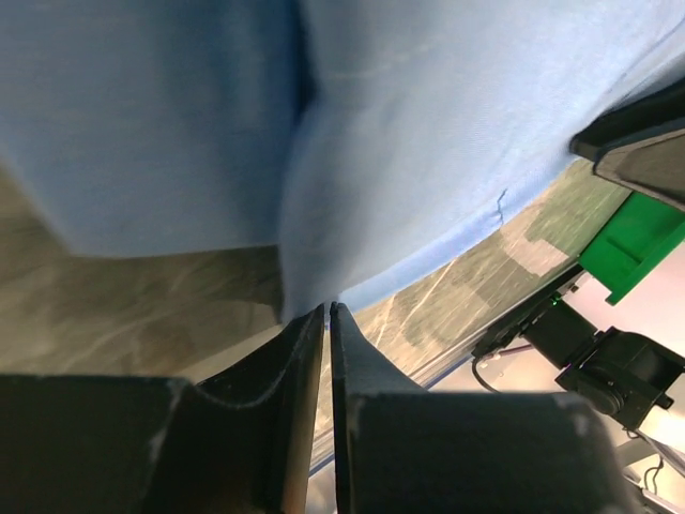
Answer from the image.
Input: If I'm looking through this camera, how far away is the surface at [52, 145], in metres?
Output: roughly 0.063 m
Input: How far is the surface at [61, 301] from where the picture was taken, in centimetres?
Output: roughly 8.4 cm
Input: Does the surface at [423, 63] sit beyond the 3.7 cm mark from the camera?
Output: yes
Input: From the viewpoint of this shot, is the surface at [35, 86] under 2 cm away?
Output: no
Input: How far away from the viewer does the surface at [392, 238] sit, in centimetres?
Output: roughly 14.4 cm
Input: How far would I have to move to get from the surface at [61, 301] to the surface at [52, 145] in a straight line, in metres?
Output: roughly 0.036 m
